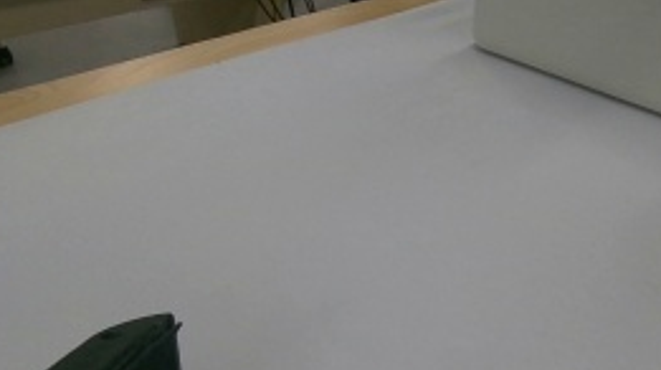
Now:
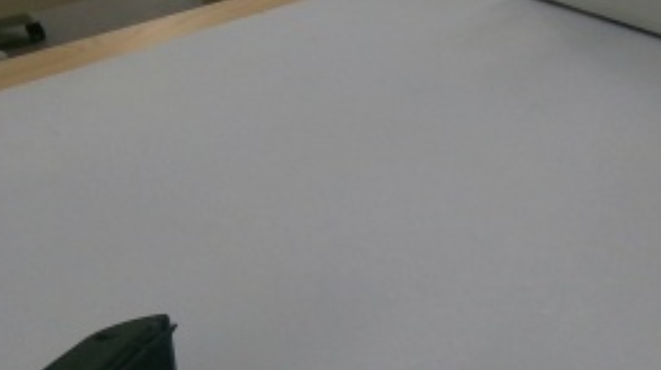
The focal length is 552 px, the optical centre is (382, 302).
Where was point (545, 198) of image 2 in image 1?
[481, 258]
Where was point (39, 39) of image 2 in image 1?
[6, 63]
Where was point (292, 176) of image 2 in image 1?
[237, 233]
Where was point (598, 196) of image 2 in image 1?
[532, 255]
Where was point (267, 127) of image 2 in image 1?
[215, 183]
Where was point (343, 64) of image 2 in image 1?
[295, 117]
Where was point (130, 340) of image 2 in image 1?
on the gripper
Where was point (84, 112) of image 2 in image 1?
[34, 165]
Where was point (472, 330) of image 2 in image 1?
out of view
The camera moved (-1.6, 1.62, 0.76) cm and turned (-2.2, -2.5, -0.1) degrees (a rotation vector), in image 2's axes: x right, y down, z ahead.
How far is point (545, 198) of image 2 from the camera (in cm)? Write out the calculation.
In image 1: (481, 258)
Lens distortion: small
Corrected for the turn = (481, 258) rotated by (2.2, 2.5, 0.1) degrees = (507, 236)
Shift in x = 507 - 545 = -38 px
Pixels from centre = 507 - 382 = 125 px
Depth = (focal length * move right - pixels from centre * move ahead) / shift = (552 * (-1.6) - 125 * 0.76) / (-38) = (-883.2 - 95) / (-38) = -978.2 / (-38) = 25.7 cm
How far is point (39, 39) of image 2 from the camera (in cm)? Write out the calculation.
In image 1: (6, 63)
Lens distortion: small
Corrected for the turn = (6, 63) rotated by (2.2, 2.5, 0.1) degrees = (35, 44)
Shift in y = 44 - 39 = 5 px, too small to triangulate
Depth ≈ 177.4 cm
